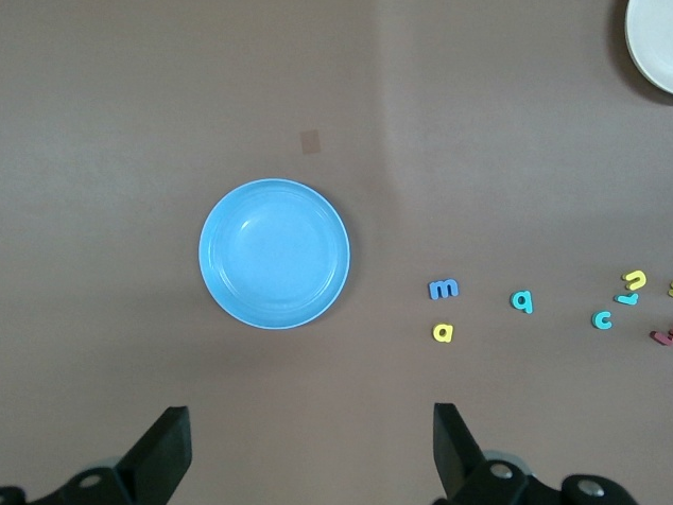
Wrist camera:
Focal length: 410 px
- What distance is the blue plate seen at (274, 254) from the camera at? No need to be exact.
- 557 mm
- Is the surface at (263, 213) more than 1200 mm from where the picture was taken?
- no
- What is the distance between the camera and the surface at (259, 206)? No need to be exact.
- 550 mm
